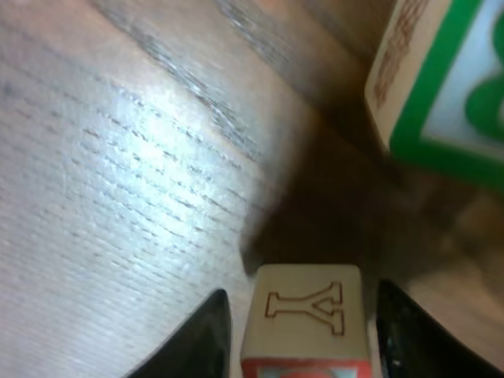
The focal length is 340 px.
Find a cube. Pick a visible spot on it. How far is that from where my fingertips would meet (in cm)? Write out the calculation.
Where the fingertips would meet: at (293, 312), depth ≈ 9.5 cm
Cube: at (305, 337), depth ≈ 7.8 cm
Forward = object depth − fingertip depth = 7.8 − 9.5 = -1.7 cm
Right of the fingertips ≈ 0.3 cm
Down from the fingertips ≈ 0.0 cm
Distance = √(forward² + right² + down²) = √((-1.7)² + 0.3² + 0.0²) = 1.7 cm
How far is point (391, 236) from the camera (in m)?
0.094
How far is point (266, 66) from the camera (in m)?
0.073
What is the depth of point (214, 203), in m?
0.092
